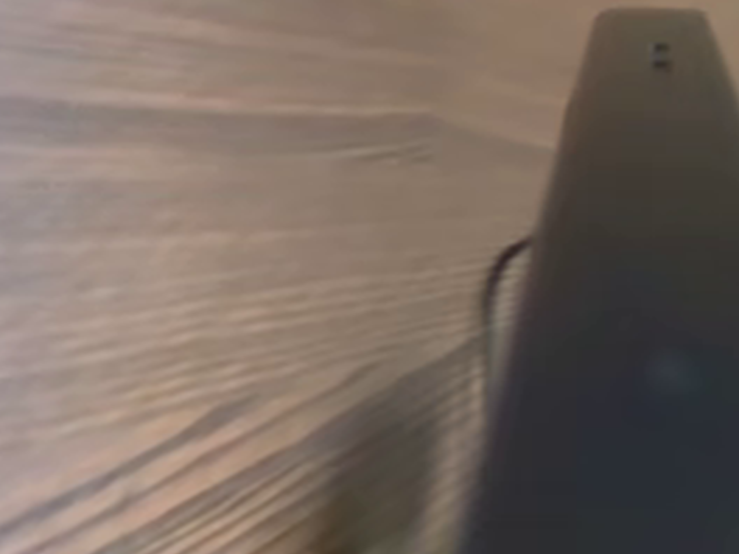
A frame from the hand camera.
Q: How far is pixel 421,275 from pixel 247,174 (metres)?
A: approx. 0.107 m
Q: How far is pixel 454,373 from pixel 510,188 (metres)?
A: approx. 0.100 m
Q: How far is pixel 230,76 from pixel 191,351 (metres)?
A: approx. 0.088 m
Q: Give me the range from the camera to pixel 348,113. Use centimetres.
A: approx. 35.9 cm
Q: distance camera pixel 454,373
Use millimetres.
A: approx. 426 mm
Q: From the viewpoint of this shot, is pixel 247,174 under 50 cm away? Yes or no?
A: yes
